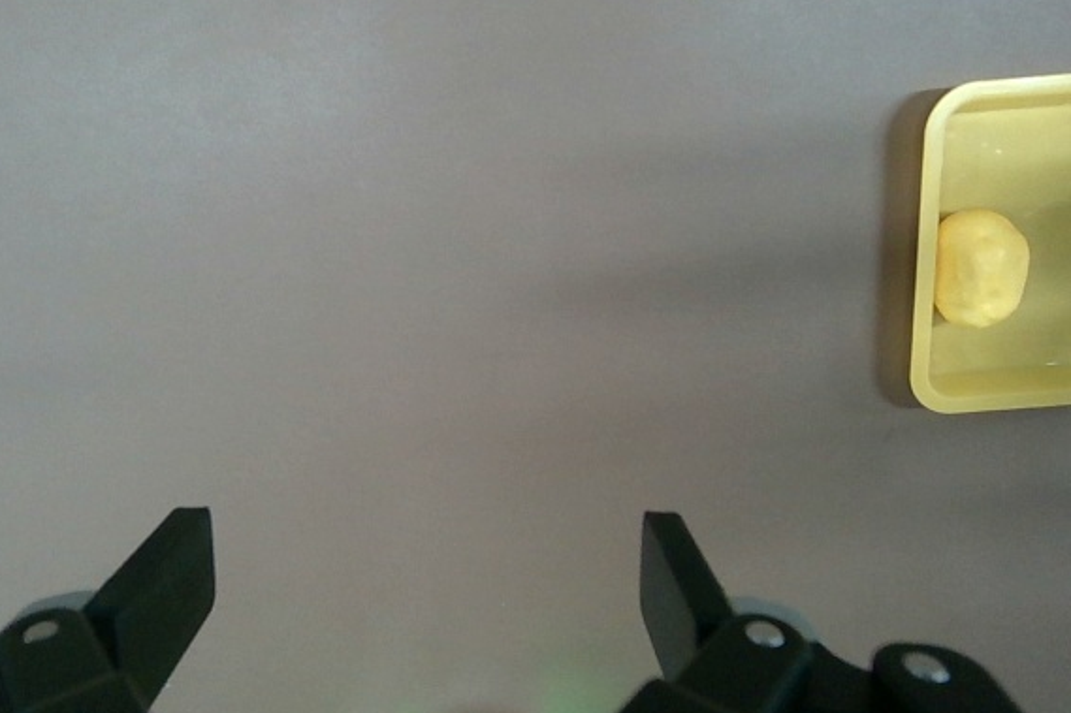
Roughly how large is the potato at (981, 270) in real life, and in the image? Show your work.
True size ≈ 8.8 cm
Edges: (977, 326), (986, 211)
Apparent size = √((986 - 977)² + (326 - 211)²) = 115 px
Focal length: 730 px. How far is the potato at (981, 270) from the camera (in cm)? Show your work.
Distance = focal length × true size / apparent size = 730 × 8.8 / 115 = 55.9 cm
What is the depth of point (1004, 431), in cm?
60.0
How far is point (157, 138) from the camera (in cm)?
55.6
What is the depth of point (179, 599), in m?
0.14
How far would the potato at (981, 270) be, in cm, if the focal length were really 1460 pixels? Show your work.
Distance = focal length × true size / apparent size = 1460 × 8.8 / 115 = 111.7 cm
